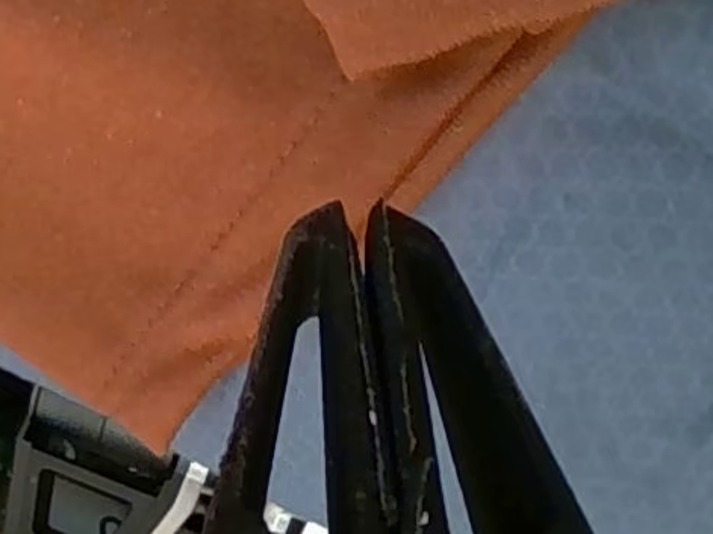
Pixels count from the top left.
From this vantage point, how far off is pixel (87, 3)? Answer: Pixel (87, 3) sits about 19.6 centimetres away.
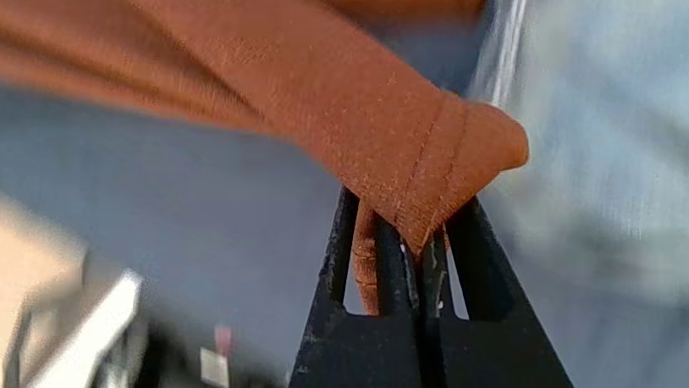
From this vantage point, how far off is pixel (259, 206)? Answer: Pixel (259, 206) sits about 37.9 centimetres away.
